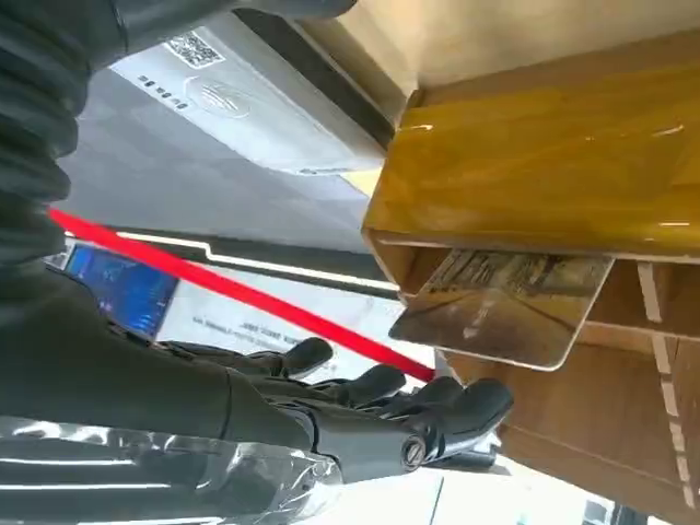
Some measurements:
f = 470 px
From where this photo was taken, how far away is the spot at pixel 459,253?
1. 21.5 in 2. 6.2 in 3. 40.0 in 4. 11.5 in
2
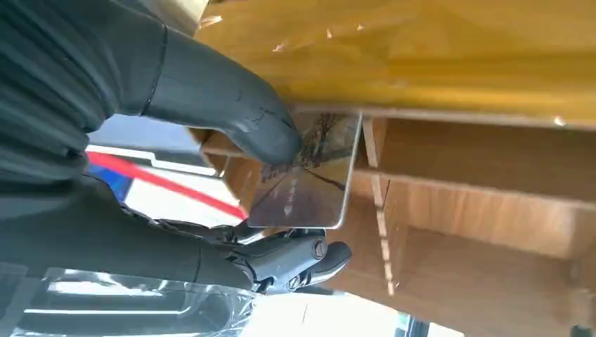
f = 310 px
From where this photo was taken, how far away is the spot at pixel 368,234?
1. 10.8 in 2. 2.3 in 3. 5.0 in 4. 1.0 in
1
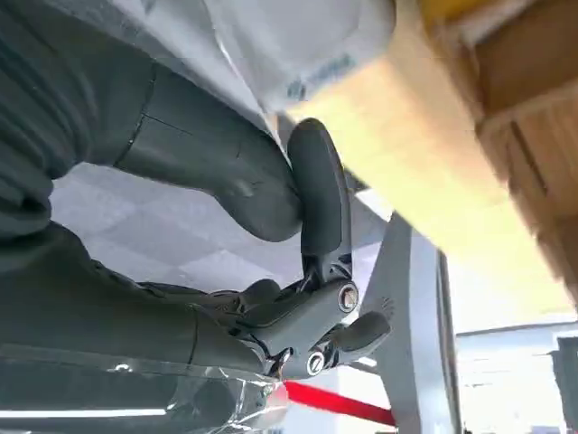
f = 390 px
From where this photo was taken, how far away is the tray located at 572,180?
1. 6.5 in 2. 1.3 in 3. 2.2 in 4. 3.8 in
1
